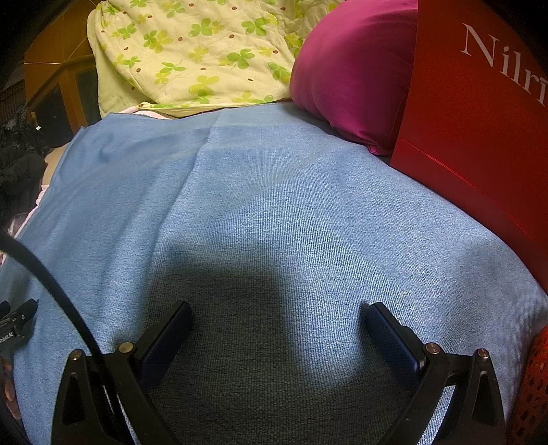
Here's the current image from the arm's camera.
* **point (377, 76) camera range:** 17.3 centimeters
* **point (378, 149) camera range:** 22.1 centimeters
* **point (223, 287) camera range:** 11.7 centimeters
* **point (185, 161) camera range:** 22.5 centimeters
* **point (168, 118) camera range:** 45.8 centimeters
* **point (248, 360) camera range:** 9.0 centimeters
